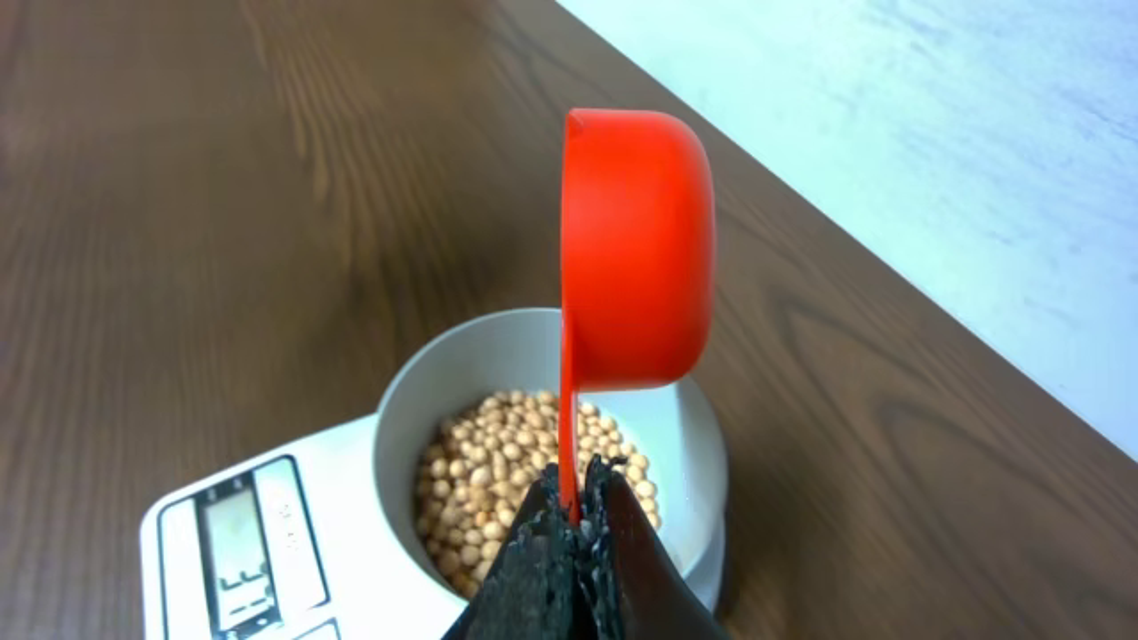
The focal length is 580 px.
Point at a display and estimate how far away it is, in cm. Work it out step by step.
Position in the image: (242, 596)
Endpoints: (211, 564), (266, 554)
Size in pixels = sqrt((266 - 211)^2 + (564 - 554)^2) = 56 px
Physical size: about 2.1 cm
Depth = focal length * physical size / size in pixels = 580 * 2.1 / 56 = 21.8 cm
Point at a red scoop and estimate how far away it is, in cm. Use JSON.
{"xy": [637, 198], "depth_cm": 9.8}
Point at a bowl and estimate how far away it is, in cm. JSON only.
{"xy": [495, 354], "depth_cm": 23.7}
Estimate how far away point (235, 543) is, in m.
0.226
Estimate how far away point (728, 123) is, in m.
0.518
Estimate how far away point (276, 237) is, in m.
0.374
